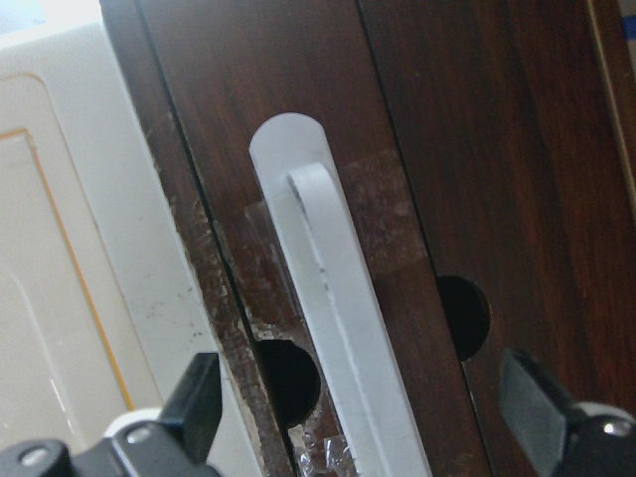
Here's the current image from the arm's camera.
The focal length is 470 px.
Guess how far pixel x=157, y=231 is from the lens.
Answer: 17.7cm
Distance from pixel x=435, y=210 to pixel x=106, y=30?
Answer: 14.1cm
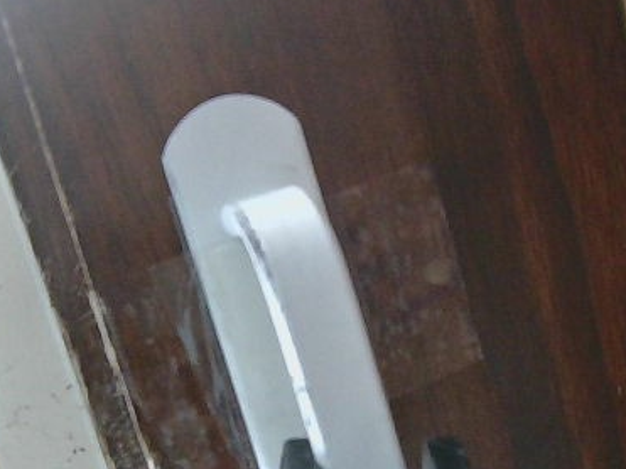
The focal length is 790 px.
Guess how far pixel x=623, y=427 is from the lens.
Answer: 25.1cm
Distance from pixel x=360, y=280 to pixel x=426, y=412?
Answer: 4.5cm
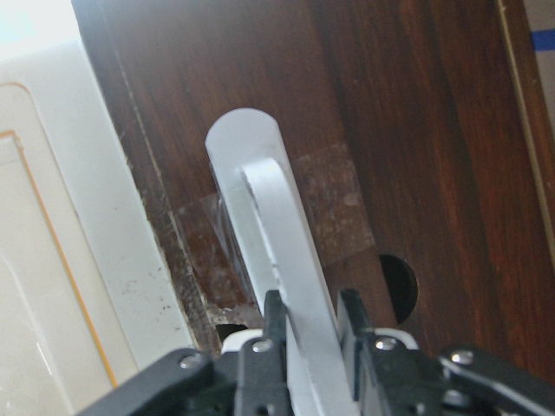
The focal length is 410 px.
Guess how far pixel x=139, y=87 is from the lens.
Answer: 16.9cm
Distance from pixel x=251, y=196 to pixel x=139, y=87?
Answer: 7.1cm
